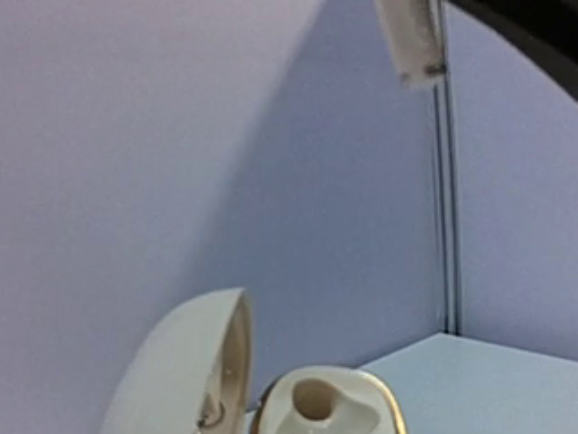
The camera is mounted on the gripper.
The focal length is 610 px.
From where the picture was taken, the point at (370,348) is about 984 mm away.
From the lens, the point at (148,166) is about 716 mm away.
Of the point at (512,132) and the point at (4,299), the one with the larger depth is the point at (512,132).
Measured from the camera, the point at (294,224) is 867 mm away.
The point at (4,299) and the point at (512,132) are 804 mm apart.
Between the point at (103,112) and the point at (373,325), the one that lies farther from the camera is the point at (373,325).
